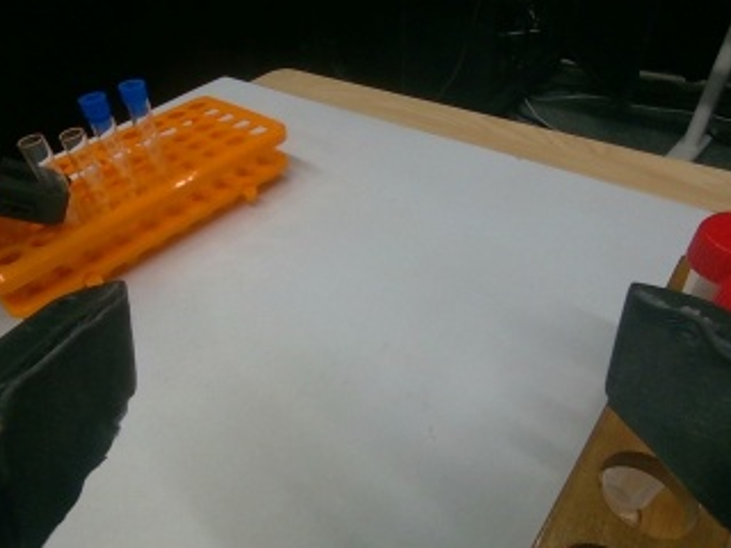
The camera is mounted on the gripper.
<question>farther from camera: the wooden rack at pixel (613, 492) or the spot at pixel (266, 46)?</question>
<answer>That would be the spot at pixel (266, 46).</answer>
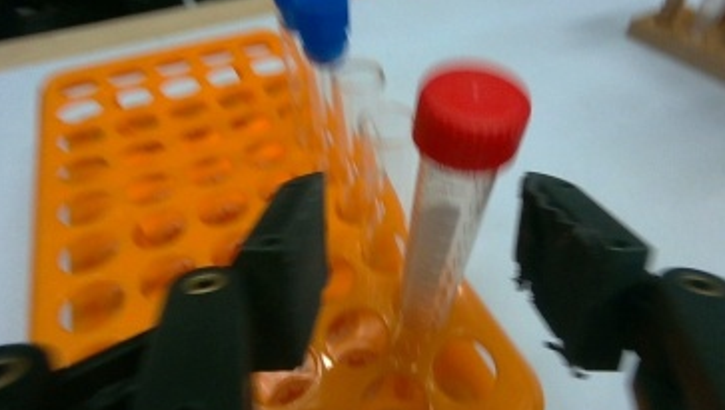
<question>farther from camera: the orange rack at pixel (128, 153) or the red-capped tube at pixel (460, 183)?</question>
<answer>That would be the orange rack.</answer>
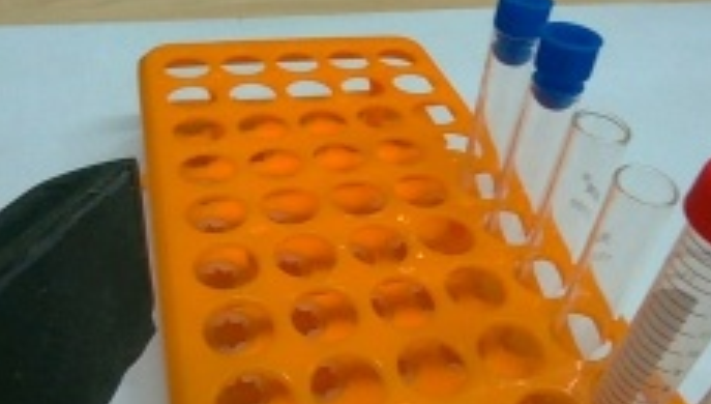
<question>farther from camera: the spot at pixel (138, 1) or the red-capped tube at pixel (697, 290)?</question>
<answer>That would be the spot at pixel (138, 1).</answer>
